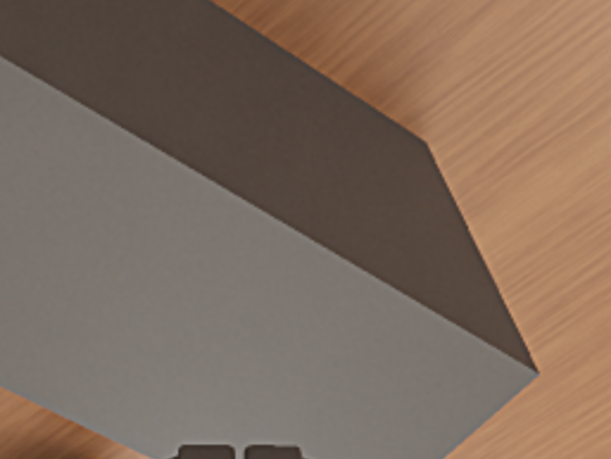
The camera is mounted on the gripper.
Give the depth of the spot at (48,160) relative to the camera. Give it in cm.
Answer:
Depth: 16.6 cm.
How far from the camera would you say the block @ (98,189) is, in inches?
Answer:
I'd say 6.7 in.
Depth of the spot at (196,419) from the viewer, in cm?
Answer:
About 20.2 cm.
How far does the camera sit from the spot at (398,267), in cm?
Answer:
That's 19.9 cm.
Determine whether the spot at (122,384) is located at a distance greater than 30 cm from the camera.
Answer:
no
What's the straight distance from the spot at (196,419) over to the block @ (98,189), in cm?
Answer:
~5.3 cm
